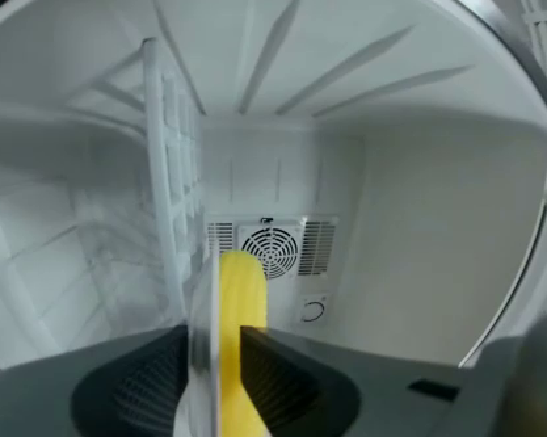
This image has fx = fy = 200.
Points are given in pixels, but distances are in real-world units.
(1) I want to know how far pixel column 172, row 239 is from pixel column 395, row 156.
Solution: The actual distance between pixel column 172, row 239 and pixel column 395, row 156 is close to 250 millimetres.
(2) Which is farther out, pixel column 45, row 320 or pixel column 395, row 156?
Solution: When pixel column 45, row 320 and pixel column 395, row 156 are compared by camera distance, the farther is pixel column 395, row 156.
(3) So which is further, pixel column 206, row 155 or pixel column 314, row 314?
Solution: Depth comparison of pixel column 206, row 155 and pixel column 314, row 314: the farther is pixel column 314, row 314.
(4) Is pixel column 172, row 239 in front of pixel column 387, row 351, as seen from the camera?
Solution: yes
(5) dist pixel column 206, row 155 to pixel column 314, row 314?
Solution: The straight-line distance between pixel column 206, row 155 and pixel column 314, row 314 is 315 millimetres.
